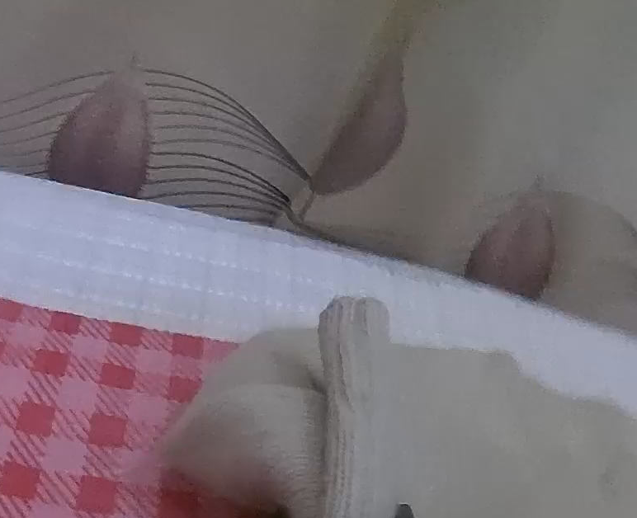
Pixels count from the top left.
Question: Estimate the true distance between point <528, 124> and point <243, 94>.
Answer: distance from point <528, 124> to point <243, 94> is roughly 15.1 centimeters

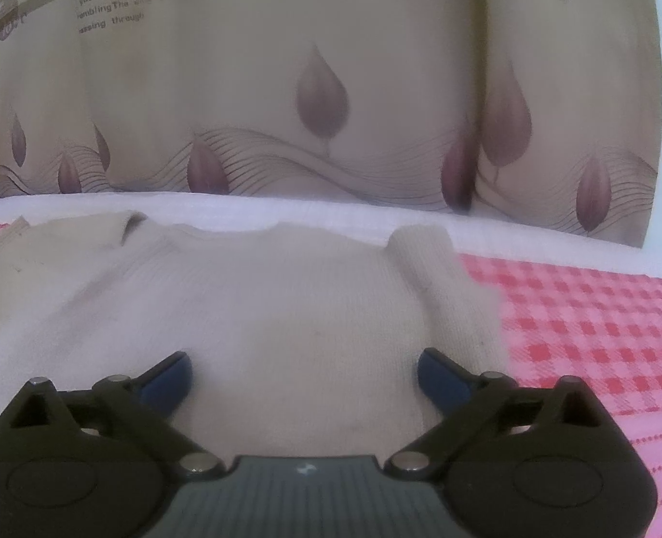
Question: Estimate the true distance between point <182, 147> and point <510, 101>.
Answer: distance from point <182, 147> to point <510, 101> is roughly 33.9 centimeters

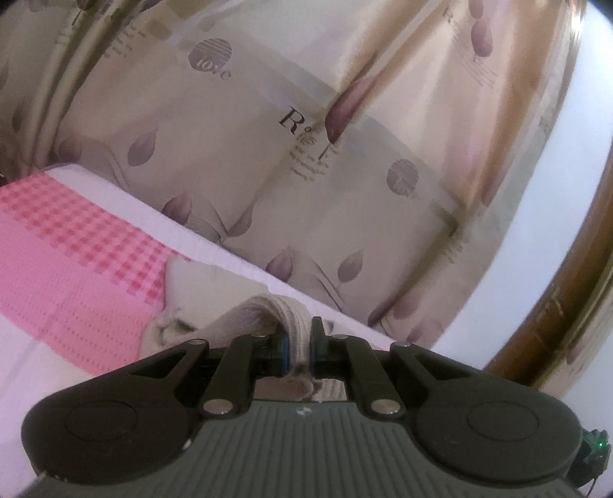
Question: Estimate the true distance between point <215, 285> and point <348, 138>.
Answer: distance from point <215, 285> to point <348, 138> is roughly 36.2 centimeters

